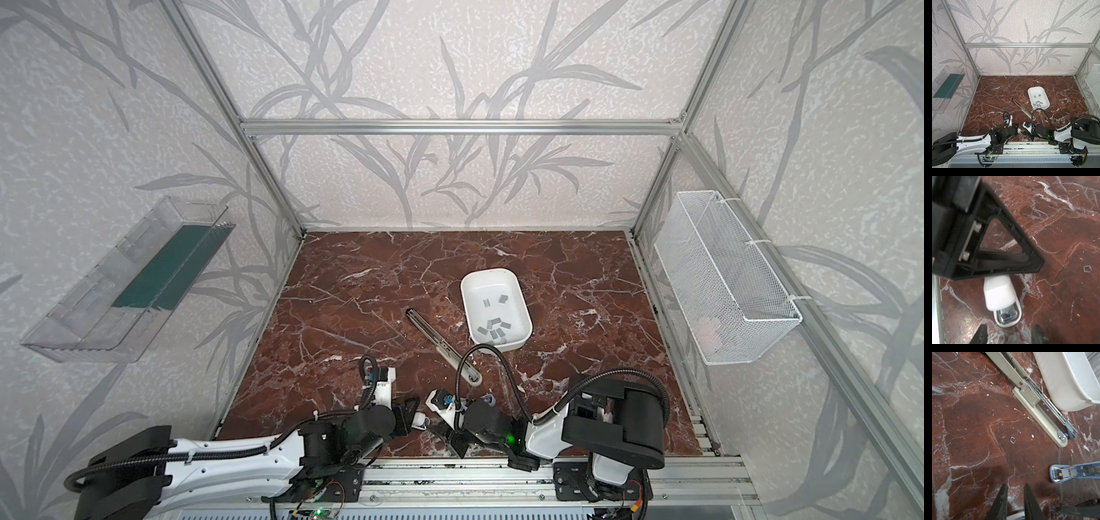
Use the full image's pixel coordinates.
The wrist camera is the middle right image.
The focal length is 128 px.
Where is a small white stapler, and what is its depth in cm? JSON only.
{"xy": [1000, 297], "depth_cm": 11.2}
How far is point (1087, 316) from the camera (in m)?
0.123
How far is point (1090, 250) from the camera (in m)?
0.162
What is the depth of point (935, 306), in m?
0.154
